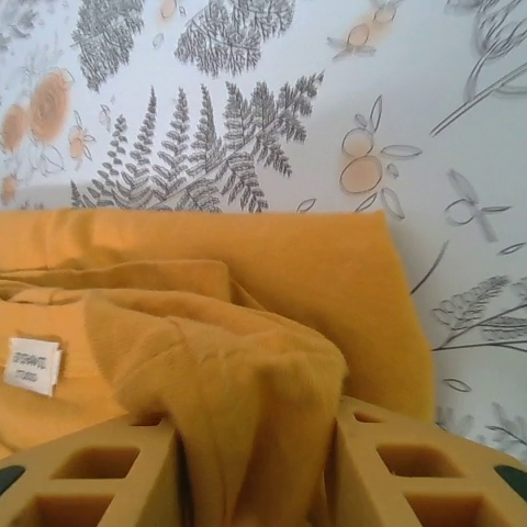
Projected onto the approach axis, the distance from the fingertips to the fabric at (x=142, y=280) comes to 6 cm.
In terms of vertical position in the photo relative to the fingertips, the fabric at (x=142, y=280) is further up.
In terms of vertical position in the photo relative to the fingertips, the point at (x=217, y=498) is further down.
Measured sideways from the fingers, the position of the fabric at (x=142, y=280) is 4 cm to the left.
